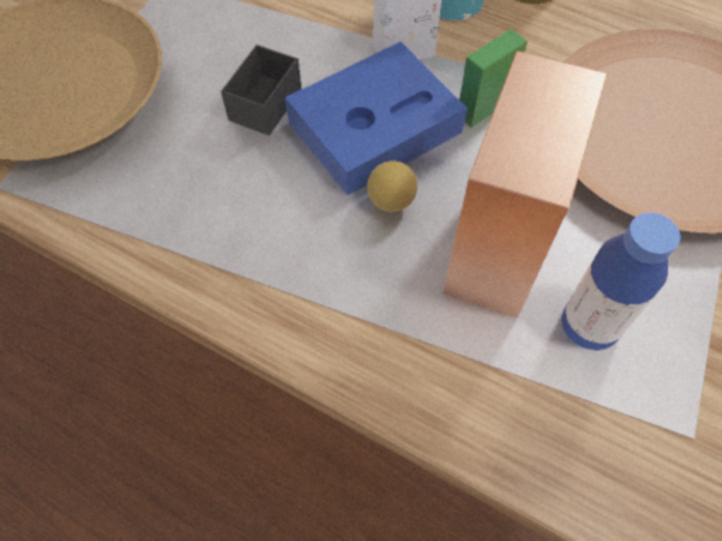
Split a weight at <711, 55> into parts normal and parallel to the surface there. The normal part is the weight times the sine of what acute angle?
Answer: 54 degrees
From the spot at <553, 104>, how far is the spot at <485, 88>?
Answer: 164 millimeters
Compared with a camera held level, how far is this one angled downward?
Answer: 61 degrees
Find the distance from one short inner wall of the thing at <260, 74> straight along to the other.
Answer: 62 millimeters
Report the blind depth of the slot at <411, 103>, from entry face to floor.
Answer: 9 millimeters
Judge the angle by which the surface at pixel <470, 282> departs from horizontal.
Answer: 90 degrees
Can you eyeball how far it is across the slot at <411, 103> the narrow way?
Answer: 15 millimeters
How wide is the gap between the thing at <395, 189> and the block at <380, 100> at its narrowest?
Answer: 6 millimeters
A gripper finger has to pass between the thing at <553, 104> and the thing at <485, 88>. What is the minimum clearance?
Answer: 66 millimeters
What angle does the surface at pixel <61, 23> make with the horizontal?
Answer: 29 degrees
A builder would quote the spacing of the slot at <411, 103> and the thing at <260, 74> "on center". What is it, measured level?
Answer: 141 millimeters
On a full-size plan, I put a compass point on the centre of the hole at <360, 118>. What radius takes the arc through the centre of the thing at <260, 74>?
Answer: 104 millimeters
